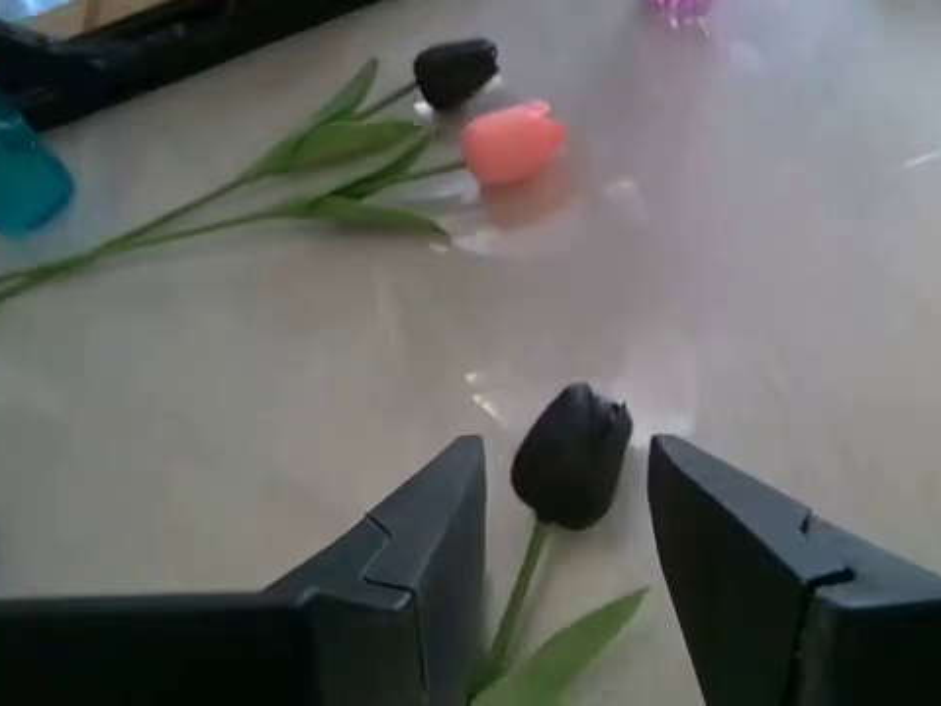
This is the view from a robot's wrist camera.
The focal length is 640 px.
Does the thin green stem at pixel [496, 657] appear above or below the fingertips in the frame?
Below.
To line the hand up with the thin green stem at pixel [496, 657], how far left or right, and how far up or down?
Left by 1.8 cm and down by 10.6 cm.
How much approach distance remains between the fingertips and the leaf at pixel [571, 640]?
5.4 cm.
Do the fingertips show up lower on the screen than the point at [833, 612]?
No.
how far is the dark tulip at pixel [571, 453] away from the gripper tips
9.4 cm.
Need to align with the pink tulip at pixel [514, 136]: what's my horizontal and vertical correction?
Left by 1.3 cm and up by 4.6 cm.
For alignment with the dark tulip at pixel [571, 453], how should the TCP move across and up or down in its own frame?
Right by 0.6 cm and down by 4.5 cm.
